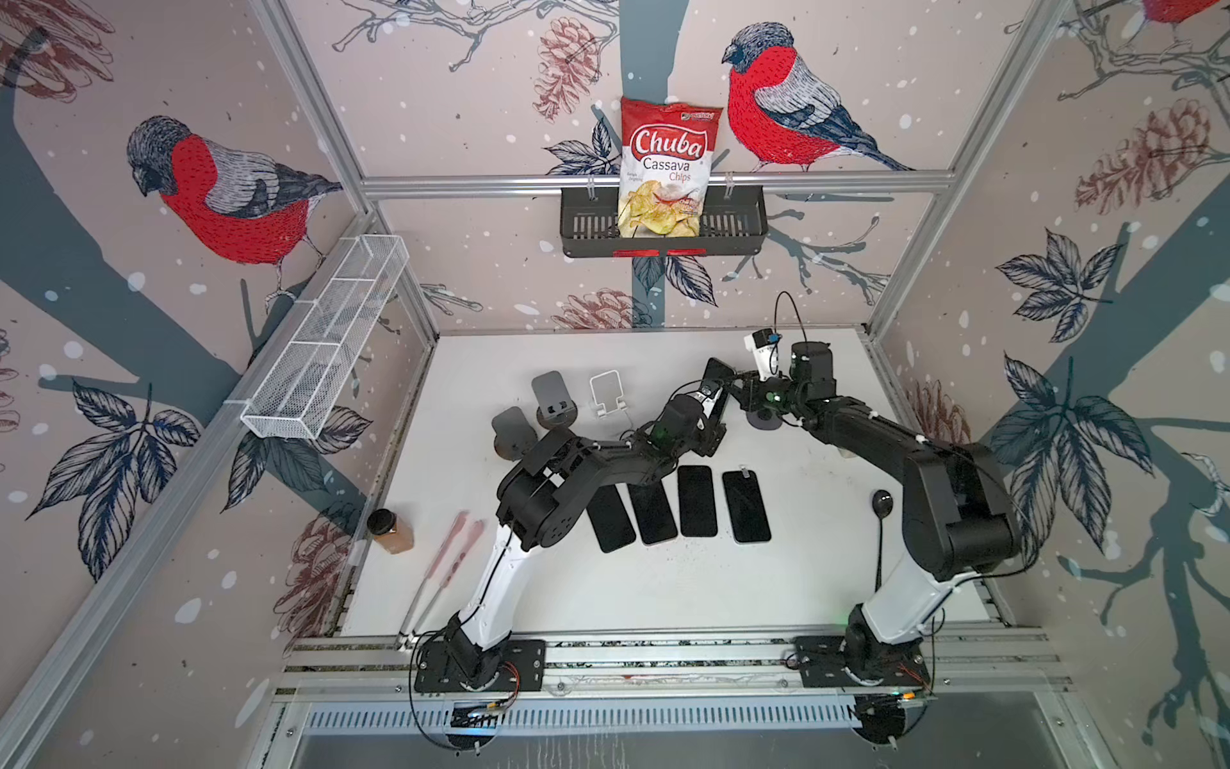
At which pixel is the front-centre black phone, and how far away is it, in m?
(743, 494), 0.943 m
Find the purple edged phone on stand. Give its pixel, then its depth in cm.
(655, 521), 90.2 cm
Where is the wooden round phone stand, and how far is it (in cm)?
(556, 407), 101.1 cm
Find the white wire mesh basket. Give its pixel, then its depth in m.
(292, 394), 0.715 m
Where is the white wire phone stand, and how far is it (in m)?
(606, 389), 0.997 m
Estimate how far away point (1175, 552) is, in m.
0.594
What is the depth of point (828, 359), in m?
0.742
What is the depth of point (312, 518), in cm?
83.3
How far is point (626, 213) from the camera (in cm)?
90.9
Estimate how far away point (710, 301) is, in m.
1.229
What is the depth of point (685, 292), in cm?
120.5
